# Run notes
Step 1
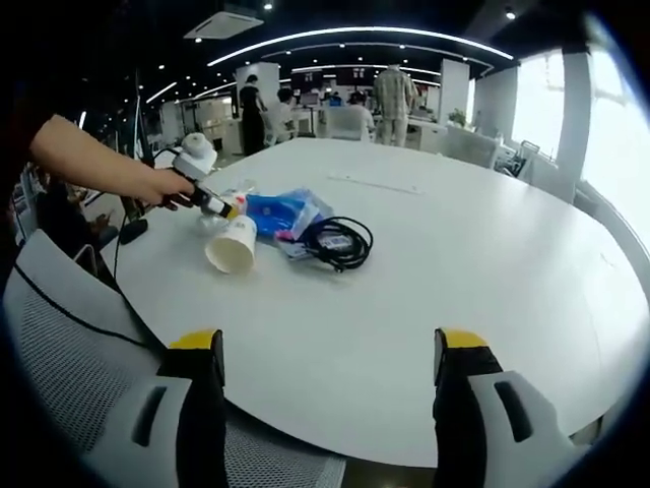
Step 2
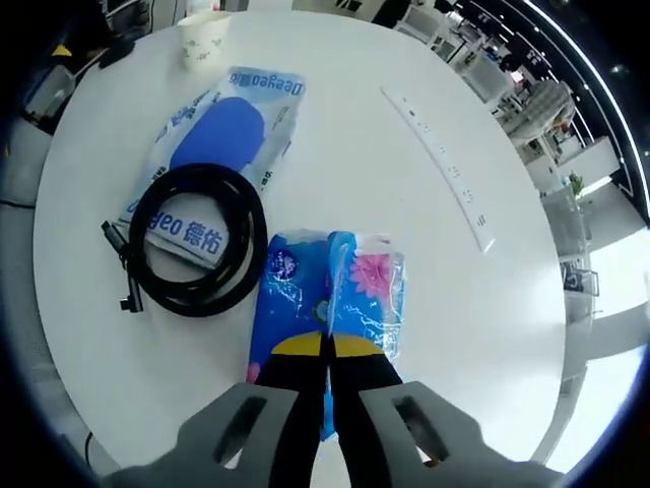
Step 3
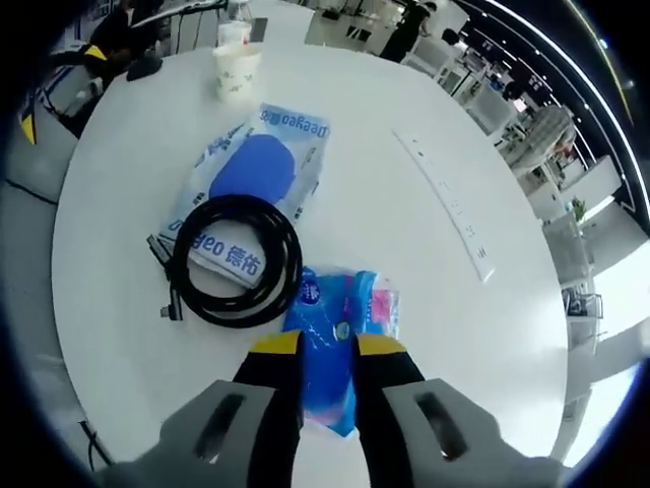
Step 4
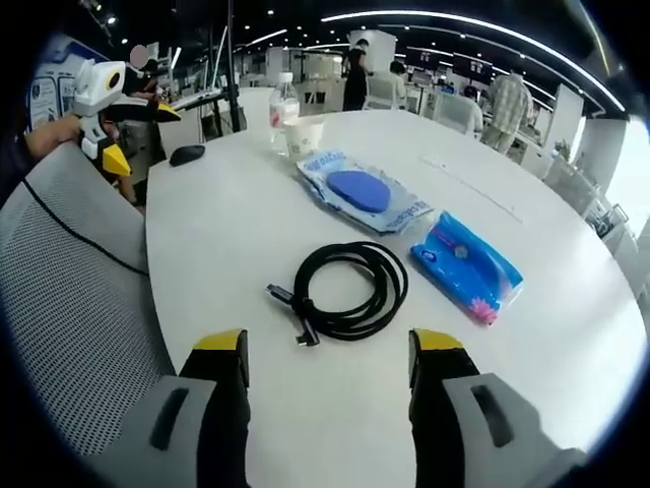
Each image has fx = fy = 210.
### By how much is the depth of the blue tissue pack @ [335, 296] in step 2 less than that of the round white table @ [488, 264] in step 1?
19.0 centimeters.

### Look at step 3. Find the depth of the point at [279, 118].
Roughly 23.4 centimeters.

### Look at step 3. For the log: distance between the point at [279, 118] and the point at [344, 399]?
Roughly 29.7 centimeters.

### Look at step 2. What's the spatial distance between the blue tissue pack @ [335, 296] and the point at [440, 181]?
Roughly 22.3 centimeters.

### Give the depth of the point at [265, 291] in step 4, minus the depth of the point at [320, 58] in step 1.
-414.8 centimeters.

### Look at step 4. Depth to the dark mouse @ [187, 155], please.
Roughly 41.0 centimeters.

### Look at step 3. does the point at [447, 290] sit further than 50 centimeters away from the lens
No.

